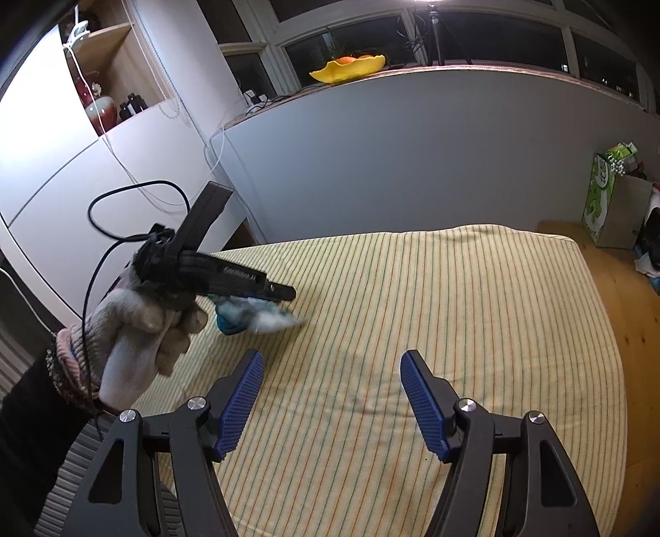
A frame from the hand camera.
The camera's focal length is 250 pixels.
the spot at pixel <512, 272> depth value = 22.7 cm.
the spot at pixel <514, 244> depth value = 24.9 cm.
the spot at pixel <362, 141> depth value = 56.0 cm.
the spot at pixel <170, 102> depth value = 48.7 cm.
